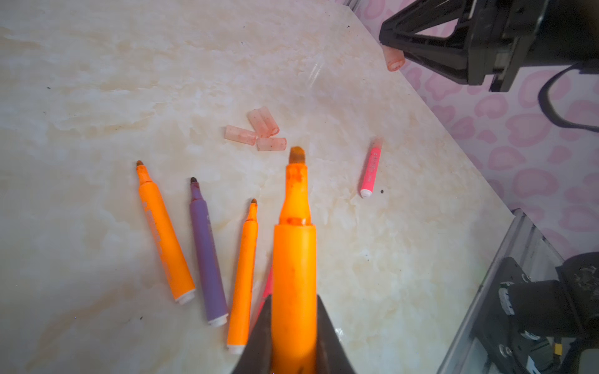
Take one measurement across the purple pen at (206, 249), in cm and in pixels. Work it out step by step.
True span ≈ 12.2 cm
Endpoints: (194, 178), (219, 325)
Span in pixels = √((219 − 194)² + (325 − 178)²) = 149 px
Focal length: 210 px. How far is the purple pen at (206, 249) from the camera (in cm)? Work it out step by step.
Distance = focal length × true span ÷ span in pixels = 210 × 12.2 ÷ 149 = 17.2 cm
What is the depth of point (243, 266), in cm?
18.3
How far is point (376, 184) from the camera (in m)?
0.327
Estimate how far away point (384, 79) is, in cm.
51.9
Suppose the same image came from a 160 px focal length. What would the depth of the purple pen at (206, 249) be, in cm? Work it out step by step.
Distance = focal length × true span ÷ span in pixels = 160 × 12.2 ÷ 149 = 13.1 cm
